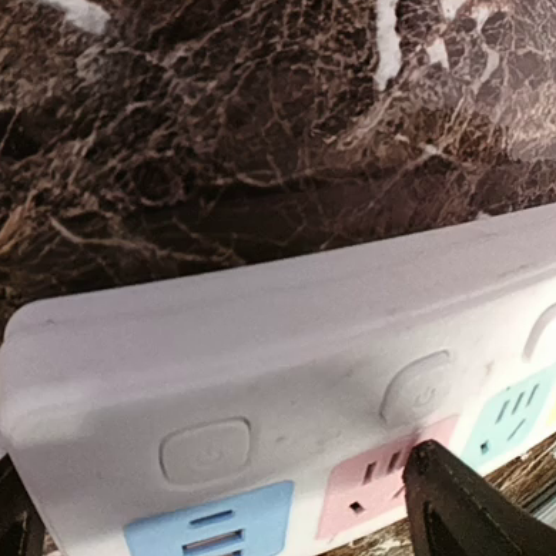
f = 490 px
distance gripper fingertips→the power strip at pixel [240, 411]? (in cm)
3 cm.
